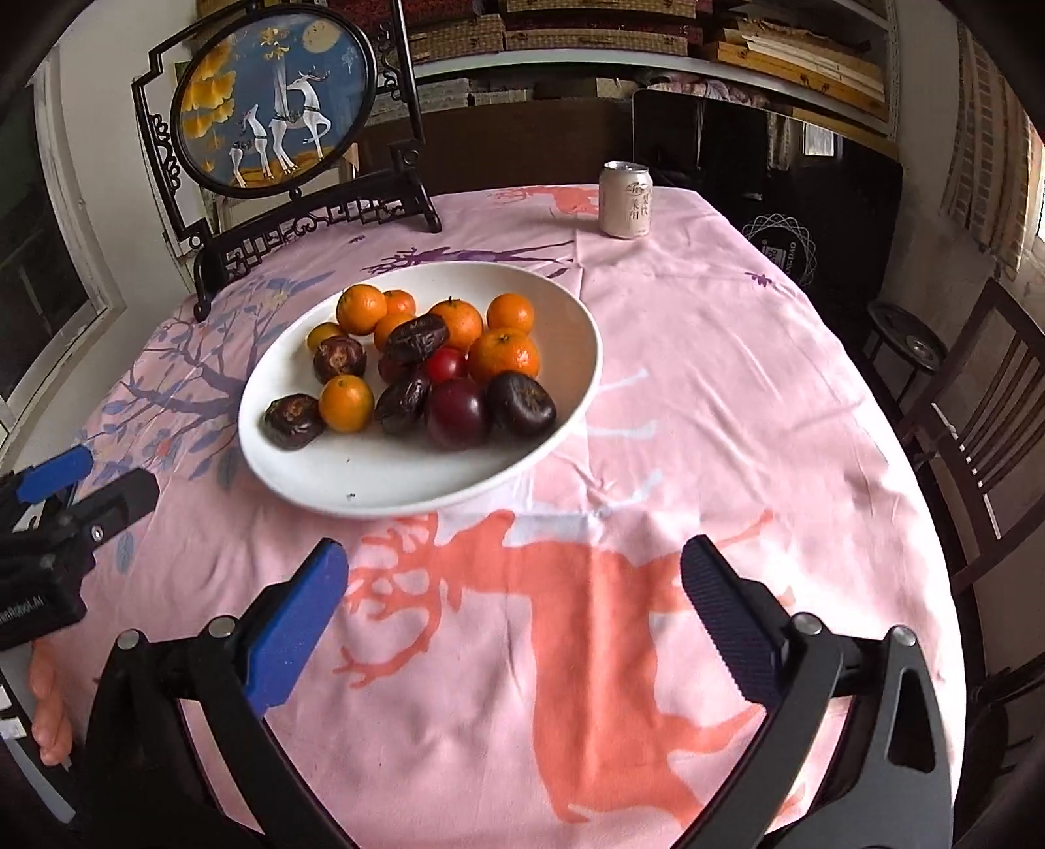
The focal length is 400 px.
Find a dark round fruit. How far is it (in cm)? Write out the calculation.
Position in the image: (520, 405)
Edges: (499, 425), (540, 385)
Apparent size = √((540 − 499)² + (425 − 385)²) = 57 px
Actual size ≈ 3.2 cm
Distance = focal length × actual size / apparent size = 400 × 3.2 / 57 = 22.5 cm
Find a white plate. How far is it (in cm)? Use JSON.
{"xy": [368, 473], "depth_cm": 22.6}
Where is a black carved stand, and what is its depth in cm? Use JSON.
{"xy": [393, 192], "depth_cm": 50.6}
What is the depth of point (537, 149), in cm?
96.2
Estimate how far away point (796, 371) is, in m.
0.253
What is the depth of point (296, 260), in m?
0.500
